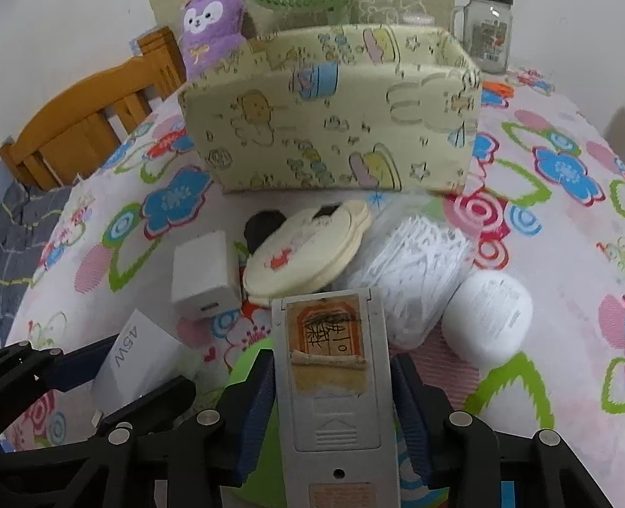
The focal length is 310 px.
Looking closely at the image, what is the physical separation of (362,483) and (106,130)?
3.153ft

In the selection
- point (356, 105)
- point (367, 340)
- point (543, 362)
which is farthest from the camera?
point (356, 105)

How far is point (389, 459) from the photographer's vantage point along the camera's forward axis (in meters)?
0.084

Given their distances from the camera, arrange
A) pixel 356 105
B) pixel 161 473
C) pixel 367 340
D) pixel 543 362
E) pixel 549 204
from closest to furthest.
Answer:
pixel 161 473, pixel 367 340, pixel 543 362, pixel 356 105, pixel 549 204

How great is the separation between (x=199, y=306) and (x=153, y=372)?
59mm

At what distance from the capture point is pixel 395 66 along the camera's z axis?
14.3 cm

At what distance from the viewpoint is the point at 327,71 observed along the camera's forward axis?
0.497ft

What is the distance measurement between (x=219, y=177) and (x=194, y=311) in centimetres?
11.5

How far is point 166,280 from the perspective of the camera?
0.691ft

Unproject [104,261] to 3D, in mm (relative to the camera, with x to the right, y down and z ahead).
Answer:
(-198, 3, 243)

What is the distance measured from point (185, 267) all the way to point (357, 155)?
13.1 cm

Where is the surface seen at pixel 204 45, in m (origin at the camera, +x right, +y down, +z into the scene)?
(-0.199, -0.377, 0.434)

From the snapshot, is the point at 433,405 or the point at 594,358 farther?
the point at 594,358

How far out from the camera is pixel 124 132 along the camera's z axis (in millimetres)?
706

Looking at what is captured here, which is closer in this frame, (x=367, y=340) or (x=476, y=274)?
(x=367, y=340)

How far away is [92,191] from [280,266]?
356 millimetres

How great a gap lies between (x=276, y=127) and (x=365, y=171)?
68 millimetres

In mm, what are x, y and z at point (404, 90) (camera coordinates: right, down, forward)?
(50, -94, 150)

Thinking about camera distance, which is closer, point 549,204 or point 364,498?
point 364,498

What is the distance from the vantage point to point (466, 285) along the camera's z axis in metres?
0.145

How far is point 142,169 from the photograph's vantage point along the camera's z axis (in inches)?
13.12

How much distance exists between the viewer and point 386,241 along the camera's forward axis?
0.178m

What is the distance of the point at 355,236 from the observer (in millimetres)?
156
